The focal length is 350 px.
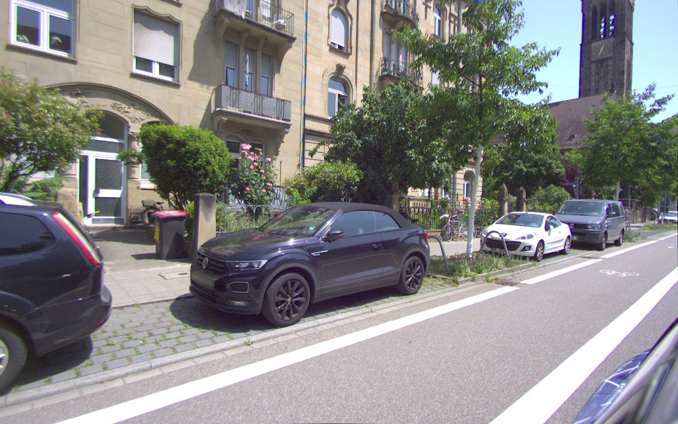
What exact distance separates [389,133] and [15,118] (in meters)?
9.03

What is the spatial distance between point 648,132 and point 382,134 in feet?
50.8

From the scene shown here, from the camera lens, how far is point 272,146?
1578 cm

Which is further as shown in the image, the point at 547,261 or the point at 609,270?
the point at 547,261

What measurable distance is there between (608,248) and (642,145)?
31.1ft

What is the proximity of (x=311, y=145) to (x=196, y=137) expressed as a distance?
7.92m

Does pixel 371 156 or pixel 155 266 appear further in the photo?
pixel 371 156

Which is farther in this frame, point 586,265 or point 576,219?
point 576,219

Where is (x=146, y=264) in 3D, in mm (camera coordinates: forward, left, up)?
(7603, 4086, -1174)

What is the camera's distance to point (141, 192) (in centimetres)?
1236

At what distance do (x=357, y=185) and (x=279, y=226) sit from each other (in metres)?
6.22

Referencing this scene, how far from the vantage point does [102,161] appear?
11.9 metres

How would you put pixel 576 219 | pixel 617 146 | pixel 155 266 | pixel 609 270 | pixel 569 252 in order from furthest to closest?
pixel 617 146 > pixel 576 219 > pixel 569 252 > pixel 609 270 > pixel 155 266

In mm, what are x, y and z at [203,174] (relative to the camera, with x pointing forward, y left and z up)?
(9868, 3677, 924)

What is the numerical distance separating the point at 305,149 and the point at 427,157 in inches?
267

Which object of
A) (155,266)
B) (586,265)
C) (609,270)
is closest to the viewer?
(155,266)

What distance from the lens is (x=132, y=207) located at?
12.2 metres

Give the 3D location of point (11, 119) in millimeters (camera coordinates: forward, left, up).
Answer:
(6066, 5595, 1464)

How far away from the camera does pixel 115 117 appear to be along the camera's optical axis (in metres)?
12.1

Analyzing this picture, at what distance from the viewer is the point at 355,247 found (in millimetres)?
5124

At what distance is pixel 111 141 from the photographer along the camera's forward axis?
12077mm

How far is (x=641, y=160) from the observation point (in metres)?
17.5

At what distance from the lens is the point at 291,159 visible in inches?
648
